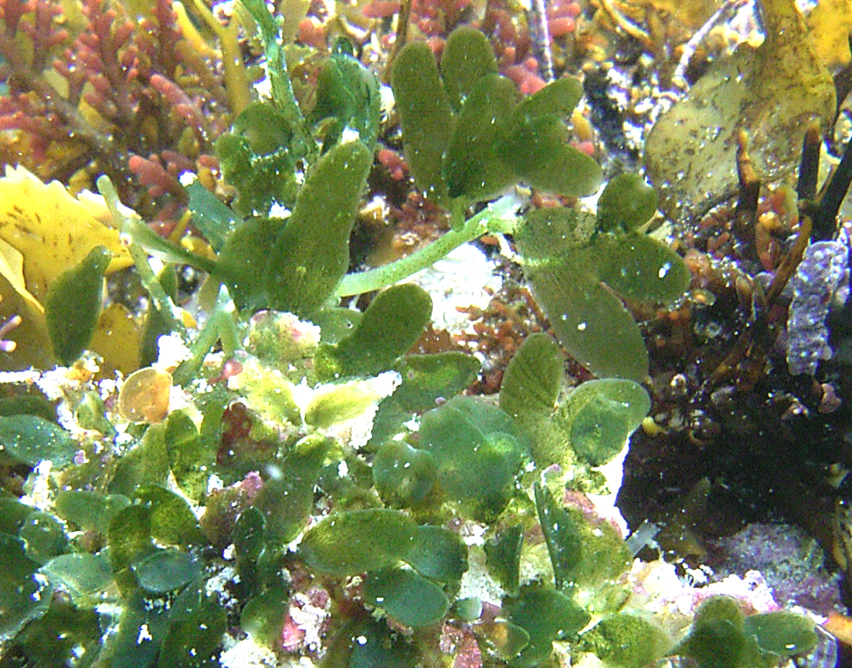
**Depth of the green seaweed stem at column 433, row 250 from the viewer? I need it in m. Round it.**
I'd estimate 0.15m.

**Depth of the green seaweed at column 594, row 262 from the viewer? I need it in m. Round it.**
I'd estimate 0.13m.

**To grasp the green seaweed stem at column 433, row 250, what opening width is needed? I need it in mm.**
About 3mm across.

